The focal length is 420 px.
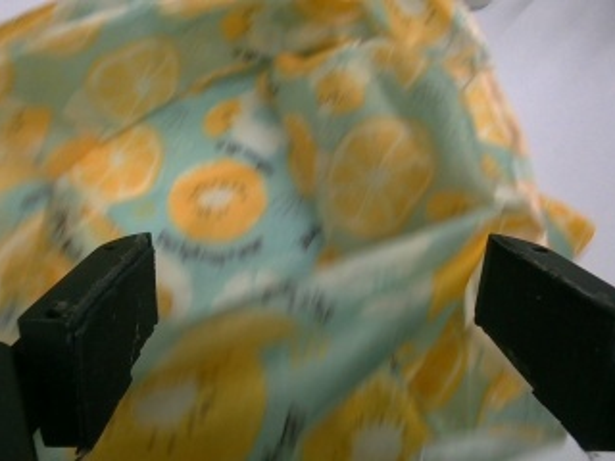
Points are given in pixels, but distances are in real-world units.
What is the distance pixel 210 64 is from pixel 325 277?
144 mm

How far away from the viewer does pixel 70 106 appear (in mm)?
188

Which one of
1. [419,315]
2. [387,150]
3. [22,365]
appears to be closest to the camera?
[22,365]

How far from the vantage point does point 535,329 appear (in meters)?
0.083

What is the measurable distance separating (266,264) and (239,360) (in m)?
0.089

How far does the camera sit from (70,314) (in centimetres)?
6.2

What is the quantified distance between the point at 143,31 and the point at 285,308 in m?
0.133

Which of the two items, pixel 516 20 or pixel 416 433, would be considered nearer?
pixel 416 433

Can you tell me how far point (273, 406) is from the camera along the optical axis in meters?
0.101

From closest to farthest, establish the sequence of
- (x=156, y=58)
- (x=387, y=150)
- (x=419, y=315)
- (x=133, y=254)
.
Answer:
(x=133, y=254), (x=419, y=315), (x=387, y=150), (x=156, y=58)

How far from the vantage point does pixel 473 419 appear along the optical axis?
0.149m

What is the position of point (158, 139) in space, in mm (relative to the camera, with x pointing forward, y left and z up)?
(216, 79, 48)

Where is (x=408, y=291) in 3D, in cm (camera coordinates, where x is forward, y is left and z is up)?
(12.0, -2.8, -1.7)

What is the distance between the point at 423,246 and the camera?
0.125 m

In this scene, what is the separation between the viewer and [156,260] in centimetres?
18.8

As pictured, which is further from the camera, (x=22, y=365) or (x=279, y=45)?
(x=279, y=45)

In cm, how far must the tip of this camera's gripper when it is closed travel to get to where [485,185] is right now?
5.8

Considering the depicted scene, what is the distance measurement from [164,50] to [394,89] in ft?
0.341

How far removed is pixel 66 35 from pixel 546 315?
0.190m

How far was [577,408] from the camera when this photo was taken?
0.075 m

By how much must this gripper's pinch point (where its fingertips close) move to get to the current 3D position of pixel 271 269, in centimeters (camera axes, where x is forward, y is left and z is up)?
(7.8, 1.9, -1.1)

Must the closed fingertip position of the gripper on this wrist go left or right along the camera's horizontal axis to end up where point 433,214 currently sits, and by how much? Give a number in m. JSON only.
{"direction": "right", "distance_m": 0.040}

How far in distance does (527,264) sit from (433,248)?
0.041m

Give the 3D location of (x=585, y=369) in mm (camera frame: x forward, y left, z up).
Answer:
(72, -46, -23)

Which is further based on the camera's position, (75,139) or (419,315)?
(75,139)

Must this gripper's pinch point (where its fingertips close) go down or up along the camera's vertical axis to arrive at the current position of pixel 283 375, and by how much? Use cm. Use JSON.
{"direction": "down", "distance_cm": 2.9}

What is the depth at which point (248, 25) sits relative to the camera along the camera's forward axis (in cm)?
19.7
